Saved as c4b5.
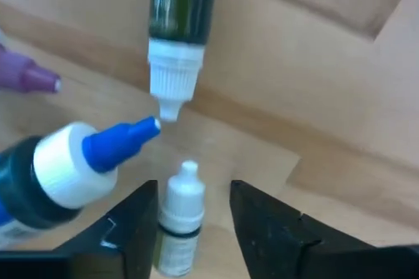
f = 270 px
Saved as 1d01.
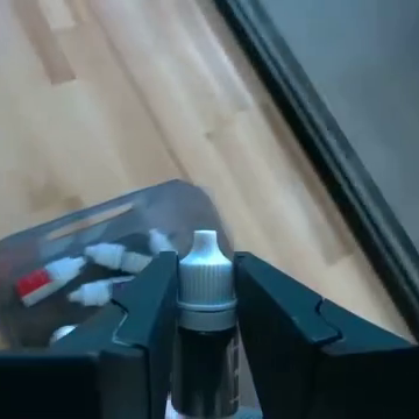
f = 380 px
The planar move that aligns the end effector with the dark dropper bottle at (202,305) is 0.4 centimetres to the left and 0.0 centimetres down.
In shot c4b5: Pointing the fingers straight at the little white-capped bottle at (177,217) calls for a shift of 1.0 centimetres to the left and 0.4 centimetres down.
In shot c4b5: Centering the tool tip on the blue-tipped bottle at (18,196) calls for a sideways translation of 5.9 centimetres to the left.
